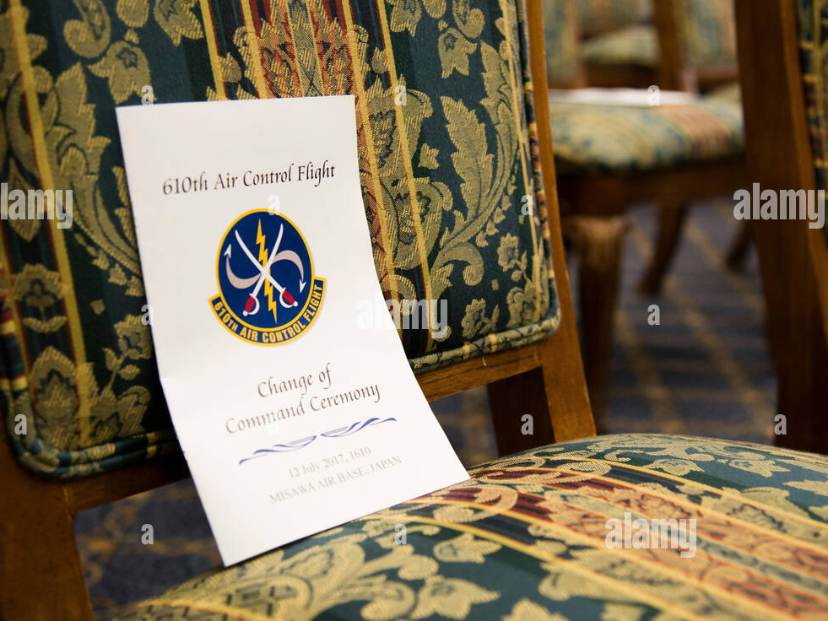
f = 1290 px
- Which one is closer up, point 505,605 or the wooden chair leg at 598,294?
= point 505,605
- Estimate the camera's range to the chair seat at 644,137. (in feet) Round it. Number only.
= 8
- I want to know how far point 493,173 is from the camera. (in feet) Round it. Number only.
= 4
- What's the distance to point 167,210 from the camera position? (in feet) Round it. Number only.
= 4
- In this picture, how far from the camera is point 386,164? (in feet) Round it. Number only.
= 4
